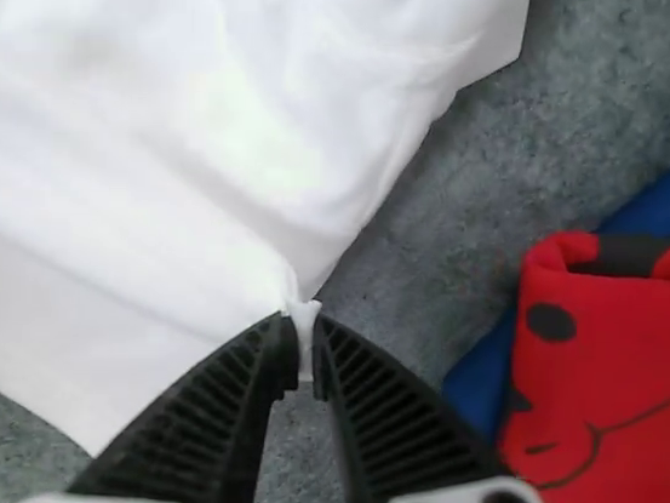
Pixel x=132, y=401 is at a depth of 6 inches.
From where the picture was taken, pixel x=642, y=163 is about 6 inches away.
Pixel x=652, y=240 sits 5 inches from the camera.
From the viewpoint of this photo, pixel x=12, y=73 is 5 inches away.
